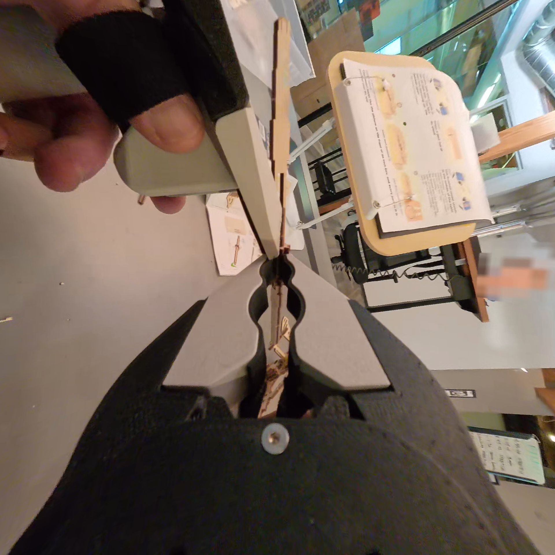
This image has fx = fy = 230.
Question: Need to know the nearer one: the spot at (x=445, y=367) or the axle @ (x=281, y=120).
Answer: The axle @ (x=281, y=120) is closer to the camera.

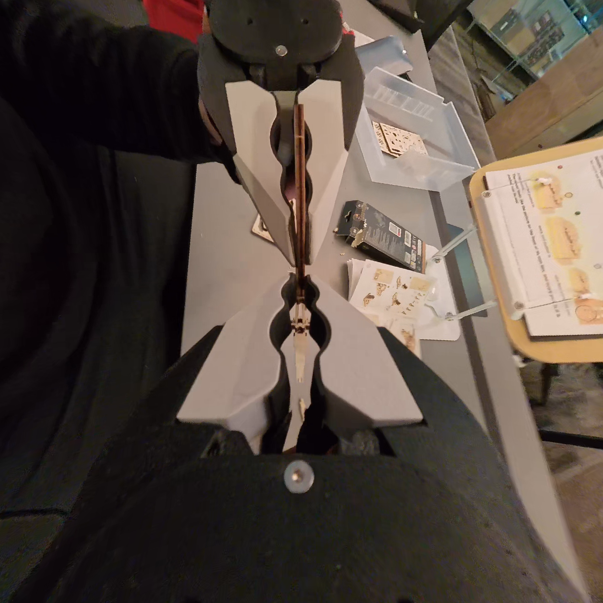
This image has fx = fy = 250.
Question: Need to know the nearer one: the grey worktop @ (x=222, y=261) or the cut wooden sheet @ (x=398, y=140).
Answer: The grey worktop is closer to the camera.

